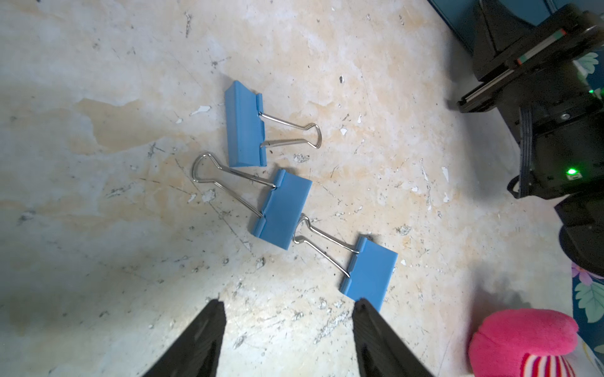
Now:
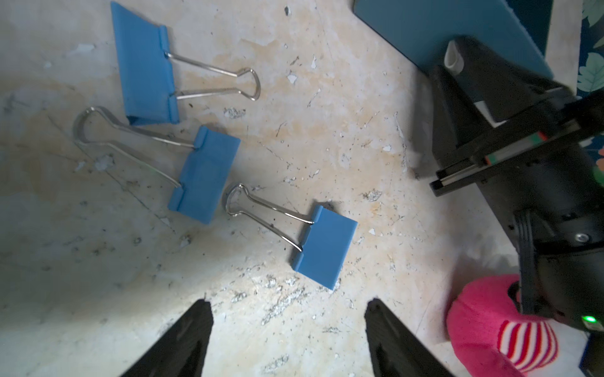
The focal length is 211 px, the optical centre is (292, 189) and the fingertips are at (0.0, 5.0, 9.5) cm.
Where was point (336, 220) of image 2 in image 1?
[379, 250]
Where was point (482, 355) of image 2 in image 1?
out of view
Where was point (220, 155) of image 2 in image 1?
[294, 192]
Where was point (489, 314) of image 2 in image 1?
[510, 347]
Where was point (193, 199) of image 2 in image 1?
[273, 228]
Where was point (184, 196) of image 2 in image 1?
[265, 225]
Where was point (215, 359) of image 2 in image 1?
[276, 373]
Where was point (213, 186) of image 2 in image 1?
[290, 218]
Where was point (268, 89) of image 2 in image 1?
[326, 140]
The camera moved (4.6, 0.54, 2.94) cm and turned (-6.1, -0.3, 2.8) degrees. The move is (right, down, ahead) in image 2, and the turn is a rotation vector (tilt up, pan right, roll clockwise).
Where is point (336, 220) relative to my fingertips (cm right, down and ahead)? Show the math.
Same point in image 1: (379, 250)
Lens distortion: small
Corrected for the turn = (379, 250) rotated by (6.1, 0.3, -2.8) degrees = (381, 222)
Parallax in x = 381 - 336 = 45 px
Pixels from centre = 381 - 292 = 89 px
Depth = (focal length * move right - pixels from centre * move ahead) / parallax = (211 * 4.6 - 89 * 2.94) / 45 = (970.6 - 261.66) / 45 = 708.94 / 45 = 15.8 cm
Right of the camera ~ 3.3 cm
Down from the camera ~ 2.1 cm
Offset = (right, down, depth) - fingertips = (3.3, 2.1, 15.8) - (0.0, 5.0, 9.5) = (3.3, -2.9, 6.3) cm
Is that point where the fingertips would close? no
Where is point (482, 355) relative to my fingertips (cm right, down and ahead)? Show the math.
Same point in image 1: out of view, so can't triangulate
Depth ~ 20.6 cm
Right of the camera ~ 18.6 cm
Down from the camera ~ 15.3 cm
Offset = (right, down, depth) - fingertips = (18.6, 15.3, 20.6) - (0.0, 5.0, 9.5) = (18.6, 10.3, 11.1) cm
Is that point where the fingertips would close? no
